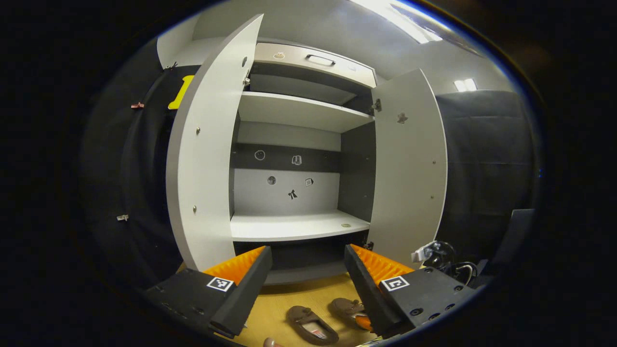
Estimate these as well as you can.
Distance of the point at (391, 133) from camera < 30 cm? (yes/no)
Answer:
no
